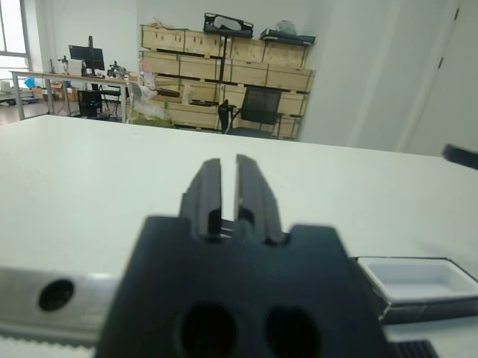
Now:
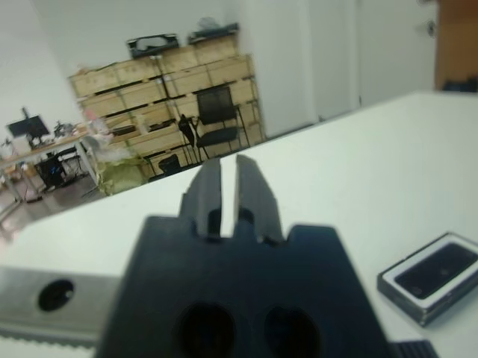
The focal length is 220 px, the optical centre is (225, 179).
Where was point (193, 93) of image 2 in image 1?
[245, 85]
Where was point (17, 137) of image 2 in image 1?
[74, 59]
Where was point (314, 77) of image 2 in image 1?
[366, 118]
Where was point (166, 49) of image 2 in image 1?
[238, 36]
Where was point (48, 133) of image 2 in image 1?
[103, 69]
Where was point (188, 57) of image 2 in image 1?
[255, 51]
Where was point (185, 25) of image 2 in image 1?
[265, 22]
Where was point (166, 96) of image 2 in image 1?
[219, 78]
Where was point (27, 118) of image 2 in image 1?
[90, 46]
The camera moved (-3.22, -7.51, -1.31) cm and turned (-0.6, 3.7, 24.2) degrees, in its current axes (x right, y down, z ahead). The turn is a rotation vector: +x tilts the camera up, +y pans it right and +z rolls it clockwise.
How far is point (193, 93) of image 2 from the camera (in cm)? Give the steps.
In image 1: (245, 85)
Lens distortion: small
Corrected for the turn = (245, 85) rotated by (0.6, -3.7, -24.2) degrees = (190, 85)
Disparity in y = 85 - 93 = -8 px, too small to triangulate
Depth by eye ≈ 247.8 cm
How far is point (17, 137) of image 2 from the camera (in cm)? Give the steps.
In image 1: (74, 59)
Lens distortion: small
Corrected for the turn = (74, 59) rotated by (0.6, -3.7, -24.2) degrees = (12, 129)
Disparity in y = 129 - 137 = -8 px, too small to triangulate
Depth by eye ≈ 242.6 cm
